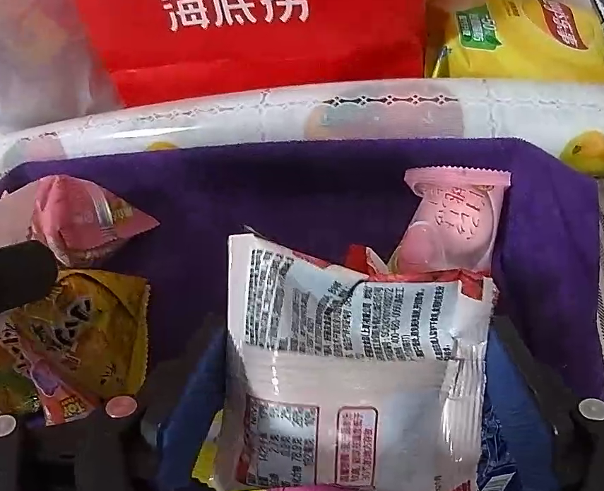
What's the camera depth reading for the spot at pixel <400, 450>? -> The distance between the camera and the spot at pixel <400, 450> comes out to 10.3 cm.
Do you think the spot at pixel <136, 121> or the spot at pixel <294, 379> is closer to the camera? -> Comparing how far the spot at pixel <136, 121> and the spot at pixel <294, 379> are from the camera, the nearer is the spot at pixel <294, 379>.
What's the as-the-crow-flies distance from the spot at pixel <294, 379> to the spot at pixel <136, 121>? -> Going straight from the spot at pixel <294, 379> to the spot at pixel <136, 121> covers 20.2 cm.
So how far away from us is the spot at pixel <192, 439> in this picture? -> The estimated depth of the spot at pixel <192, 439> from the camera is 8.6 cm.
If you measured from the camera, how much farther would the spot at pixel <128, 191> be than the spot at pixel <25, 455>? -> Depth-wise, the spot at pixel <128, 191> exceeds the spot at pixel <25, 455> by 18.0 cm.
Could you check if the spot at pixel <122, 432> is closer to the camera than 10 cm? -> Yes.
